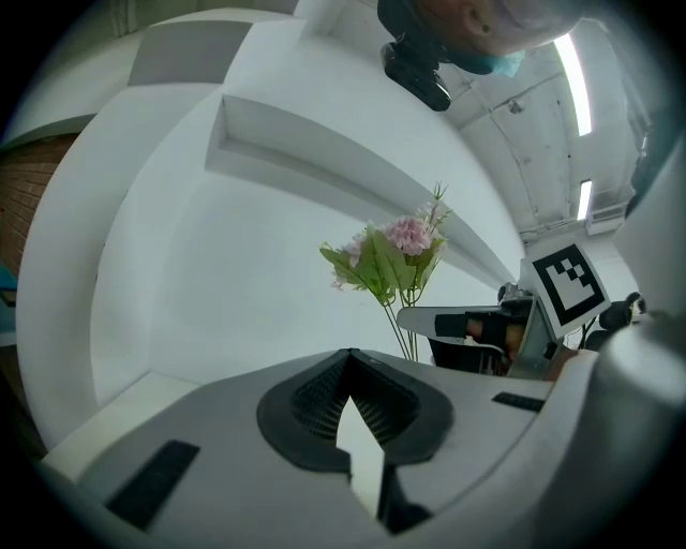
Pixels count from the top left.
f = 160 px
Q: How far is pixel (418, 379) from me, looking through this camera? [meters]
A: About 0.067 m.
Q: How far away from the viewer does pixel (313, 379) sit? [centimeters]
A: 7.0 cm.
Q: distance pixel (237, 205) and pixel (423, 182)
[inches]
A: Around 22.6 in.
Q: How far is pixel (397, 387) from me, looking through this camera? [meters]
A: It's about 0.064 m away.
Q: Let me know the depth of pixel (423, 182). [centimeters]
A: About 47.2 cm.
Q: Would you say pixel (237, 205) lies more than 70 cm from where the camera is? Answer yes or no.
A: no
